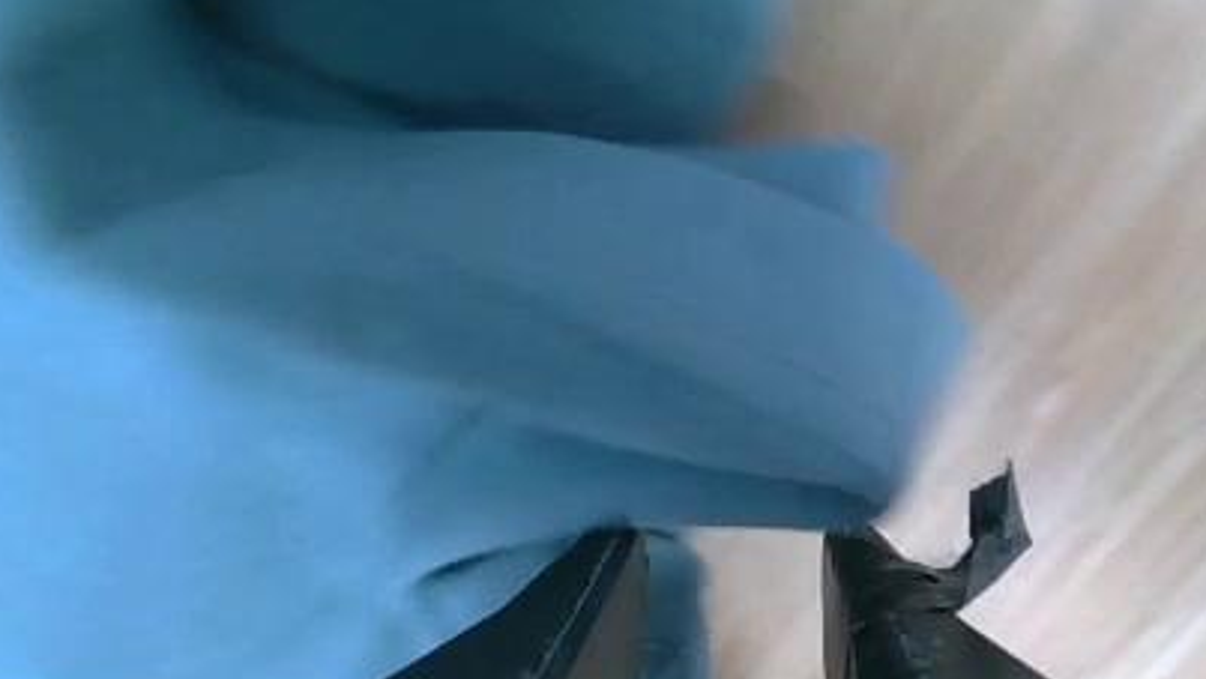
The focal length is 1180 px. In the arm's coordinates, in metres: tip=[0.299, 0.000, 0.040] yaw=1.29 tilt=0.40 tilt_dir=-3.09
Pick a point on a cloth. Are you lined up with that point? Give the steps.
Cloth: at (276, 261)
Going straight down, the gripper lands at: (734, 534)
Error right in the image ~ -0.052 m
Error up in the image ~ 0.037 m
Image right, in the arm's axes = (cos(yaw), sin(yaw)) = (cos(1.29), sin(1.29)) = (0.277, 0.961)
Image up, in the arm's axes = (-sin(yaw), cos(yaw)) = (-0.961, 0.277)
Move = error right * image right + error up * image up = -0.052 * (0.277, 0.961) + 0.037 * (-0.961, 0.277) = (-0.050, -0.040) m
Goal = tip + move = (0.299, 0.000) + (-0.050, -0.040) = (0.249, -0.040) m
Distance to move = sqrt((-0.050)**2 + (-0.040)**2) = 0.064 m
Lined up (within 0.02 m)? 0.064 >= 0.02, so no
